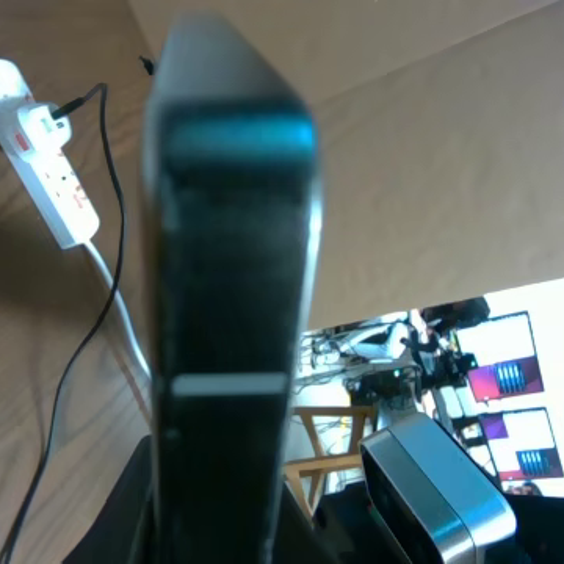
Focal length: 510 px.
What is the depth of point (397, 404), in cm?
227.4
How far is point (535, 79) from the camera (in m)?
0.708
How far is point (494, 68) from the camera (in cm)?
72.0
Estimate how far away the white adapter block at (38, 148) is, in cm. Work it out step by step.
Real span ≈ 7.0 cm
Endpoints: (13, 164), (71, 129)
Span in pixels = √((71 − 13)² + (164 − 129)²) = 68 px
Depth = focal length × real span / span in pixels = 510 × 7.0 / 68 = 52.5 cm
